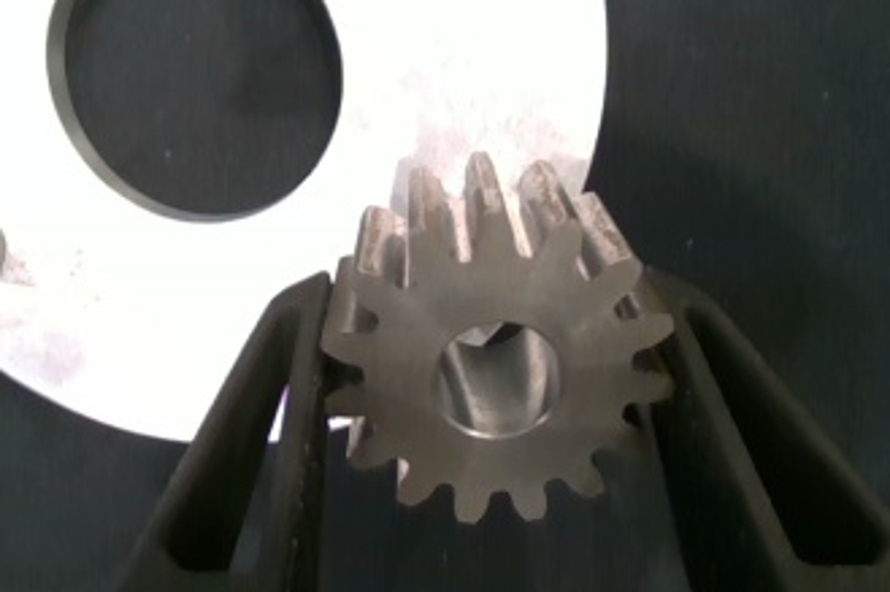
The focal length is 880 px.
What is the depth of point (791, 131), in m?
0.15
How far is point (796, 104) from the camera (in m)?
0.15
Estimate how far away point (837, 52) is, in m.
0.15
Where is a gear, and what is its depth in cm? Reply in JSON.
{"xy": [472, 406], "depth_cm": 10.9}
